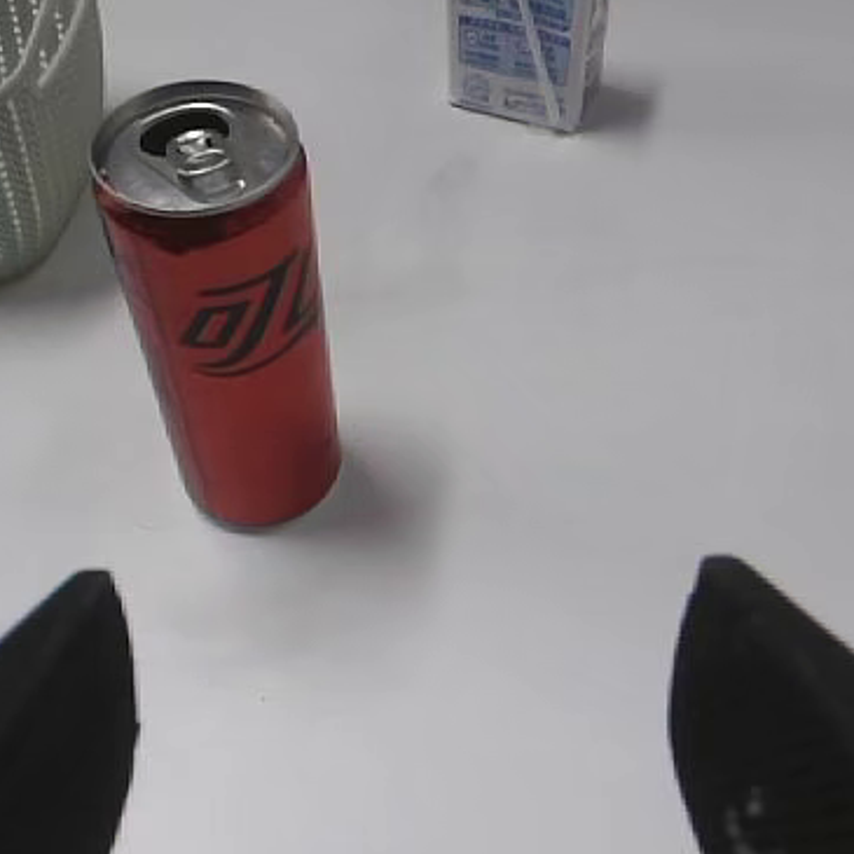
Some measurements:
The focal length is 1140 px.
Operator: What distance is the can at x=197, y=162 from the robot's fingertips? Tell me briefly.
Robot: 197mm, roughly.
